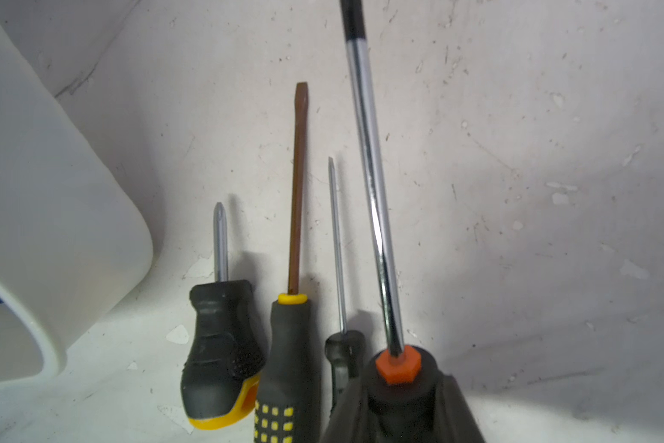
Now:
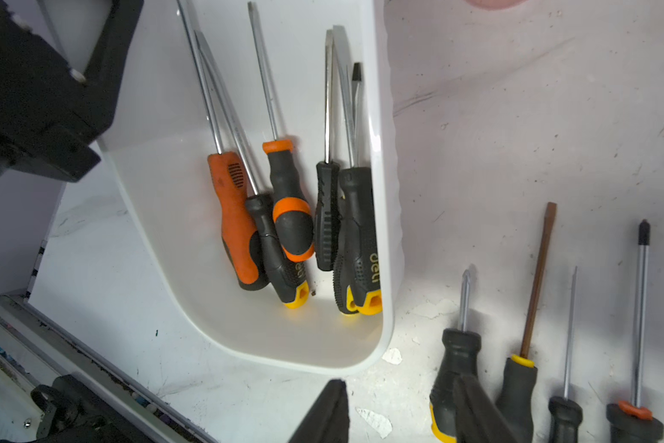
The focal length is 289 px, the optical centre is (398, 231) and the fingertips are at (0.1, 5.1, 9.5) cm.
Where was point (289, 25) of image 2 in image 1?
out of view
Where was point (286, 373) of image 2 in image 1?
[86, 388]
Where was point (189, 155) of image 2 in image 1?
out of view
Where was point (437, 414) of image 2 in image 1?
[188, 402]
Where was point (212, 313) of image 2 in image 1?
out of view
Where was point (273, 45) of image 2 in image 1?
out of view
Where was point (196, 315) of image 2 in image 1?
out of view
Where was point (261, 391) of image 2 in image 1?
[69, 416]
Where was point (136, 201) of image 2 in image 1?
out of view
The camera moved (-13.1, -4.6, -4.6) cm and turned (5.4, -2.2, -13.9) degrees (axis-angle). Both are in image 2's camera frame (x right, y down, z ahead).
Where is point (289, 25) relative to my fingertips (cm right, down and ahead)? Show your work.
In image 1: out of view, so can't triangulate
Estimated depth ≈ 17.7 cm
Right of the camera ≈ -6.7 cm
Down from the camera ≈ -11.8 cm
From the fingertips = (right, down, depth) - fingertips = (-6.7, -11.8, 17.7) - (0.1, 5.1, 9.5) = (-6.8, -16.9, 8.2) cm
Between the fingers? no
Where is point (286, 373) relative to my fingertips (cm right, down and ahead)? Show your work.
In image 1: (86, 388)
Lens distortion: small
Corrected for the turn = (86, 388) rotated by (-5.4, 2.2, 13.9) degrees = (65, 337)
Parallax in x = 65 - 286 = -221 px
Pixels from centre = 65 - 398 = -333 px
Depth = (focal length × move right - pixels from centre × move ahead) / parallax = (289 × (-13.1) - (-333) × (-4.6)) / (-221) = (-3785.9 - 1531.8) / (-221) = -5317.7 / (-221) = 24.1 cm
Right of the camera ≈ -9.4 cm
Down from the camera ≈ 11.0 cm
From the fingertips = (right, down, depth) - fingertips = (-9.4, 11.0, 24.1) - (0.1, 5.1, 9.5) = (-9.5, 5.9, 14.6) cm
Between the fingers? no
